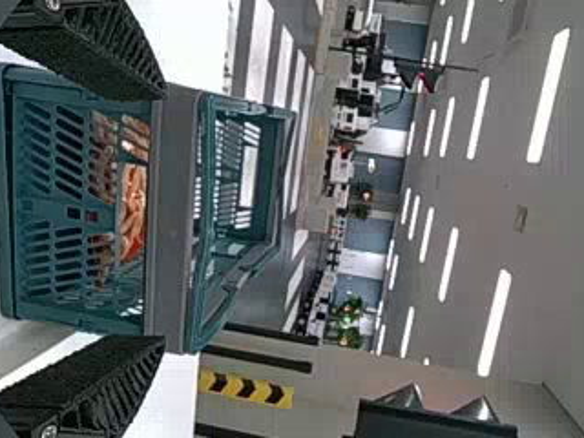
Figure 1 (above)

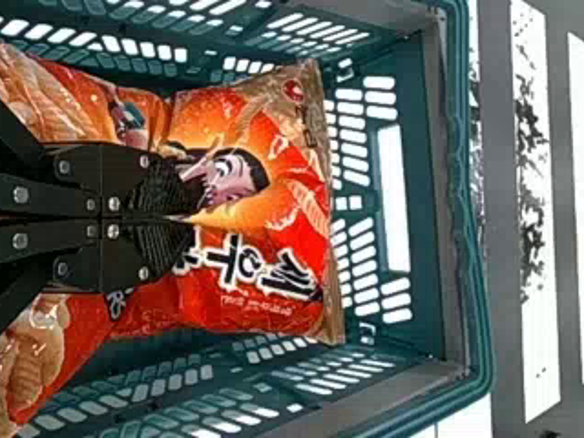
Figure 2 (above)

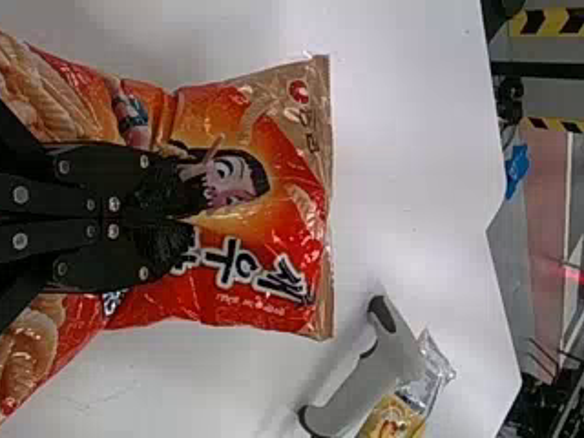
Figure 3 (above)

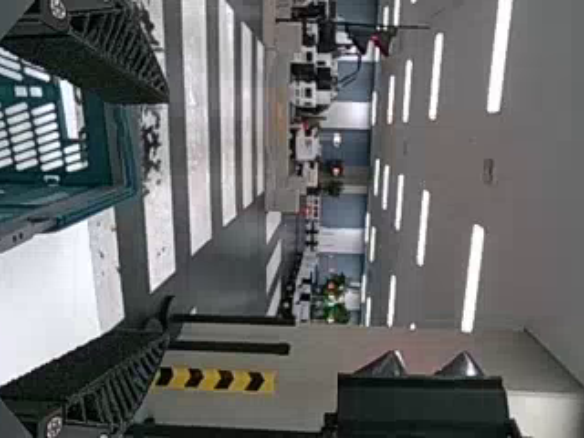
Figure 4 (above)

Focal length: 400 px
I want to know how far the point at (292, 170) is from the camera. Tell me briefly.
Looks like 9.48 metres.
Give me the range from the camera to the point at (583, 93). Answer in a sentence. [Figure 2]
The depth is 2.50 metres.
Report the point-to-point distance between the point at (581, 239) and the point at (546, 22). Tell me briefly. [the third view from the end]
About 1.36 metres apart.
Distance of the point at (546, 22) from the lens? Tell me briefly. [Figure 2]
2.23 metres.
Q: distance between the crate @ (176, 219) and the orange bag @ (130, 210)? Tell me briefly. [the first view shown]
About 0.13 metres apart.
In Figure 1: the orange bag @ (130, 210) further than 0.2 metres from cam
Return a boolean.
true
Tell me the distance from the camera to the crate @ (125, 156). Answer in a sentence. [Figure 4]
The depth is 0.41 metres.
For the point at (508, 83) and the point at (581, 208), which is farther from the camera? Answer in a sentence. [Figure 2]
The point at (581, 208) is further.
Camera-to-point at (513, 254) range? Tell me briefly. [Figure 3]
Depth: 3.21 metres.
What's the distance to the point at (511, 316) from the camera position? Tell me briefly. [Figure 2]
1.91 metres from the camera.
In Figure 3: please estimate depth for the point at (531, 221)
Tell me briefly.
Looks like 3.29 metres.
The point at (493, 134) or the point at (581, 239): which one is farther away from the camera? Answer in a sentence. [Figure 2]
It's the point at (581, 239).
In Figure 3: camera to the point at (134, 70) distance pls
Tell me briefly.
Around 0.22 metres.
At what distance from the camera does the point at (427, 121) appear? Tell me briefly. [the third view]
Approximately 0.42 metres.
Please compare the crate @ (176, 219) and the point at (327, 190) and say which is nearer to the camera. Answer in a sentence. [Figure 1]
The crate @ (176, 219) is nearer the lens.
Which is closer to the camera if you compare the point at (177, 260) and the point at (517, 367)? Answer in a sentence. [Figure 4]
The point at (517, 367) is nearer.
